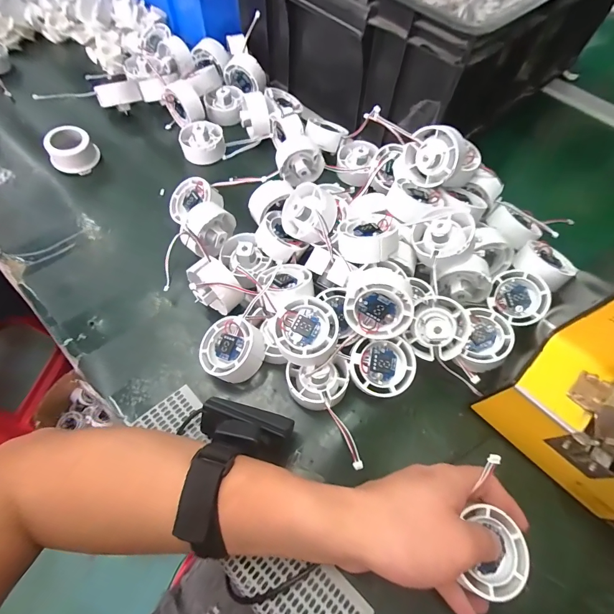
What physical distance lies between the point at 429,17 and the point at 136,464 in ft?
1.42

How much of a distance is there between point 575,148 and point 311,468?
110.2 centimetres

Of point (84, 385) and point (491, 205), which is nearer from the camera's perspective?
point (84, 385)

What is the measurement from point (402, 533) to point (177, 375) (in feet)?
0.73

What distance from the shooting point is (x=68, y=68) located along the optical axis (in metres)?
0.58

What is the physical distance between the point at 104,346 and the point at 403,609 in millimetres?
325

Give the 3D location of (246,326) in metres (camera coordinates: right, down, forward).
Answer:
(-0.053, 0.017, 0.304)

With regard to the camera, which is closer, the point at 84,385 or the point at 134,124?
the point at 84,385

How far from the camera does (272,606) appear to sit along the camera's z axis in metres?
0.24

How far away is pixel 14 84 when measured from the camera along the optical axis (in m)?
0.51

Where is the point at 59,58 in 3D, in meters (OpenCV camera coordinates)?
(-0.405, -0.407, 0.575)

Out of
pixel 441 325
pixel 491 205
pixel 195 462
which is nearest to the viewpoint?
pixel 195 462

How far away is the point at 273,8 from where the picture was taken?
443mm

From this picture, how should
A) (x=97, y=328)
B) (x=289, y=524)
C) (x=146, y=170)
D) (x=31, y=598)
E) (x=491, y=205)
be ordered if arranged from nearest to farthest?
(x=289, y=524) → (x=97, y=328) → (x=491, y=205) → (x=146, y=170) → (x=31, y=598)

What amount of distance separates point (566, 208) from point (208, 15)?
1.02m

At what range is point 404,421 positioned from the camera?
308mm

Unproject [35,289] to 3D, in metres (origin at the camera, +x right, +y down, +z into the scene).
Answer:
(-0.271, -0.018, 0.350)

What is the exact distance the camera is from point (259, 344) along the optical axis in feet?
1.00

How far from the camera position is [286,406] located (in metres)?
0.31

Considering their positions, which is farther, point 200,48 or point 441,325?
point 200,48

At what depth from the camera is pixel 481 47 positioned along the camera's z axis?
31.5 cm

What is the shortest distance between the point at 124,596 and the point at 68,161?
3.517ft

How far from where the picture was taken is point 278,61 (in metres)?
0.50
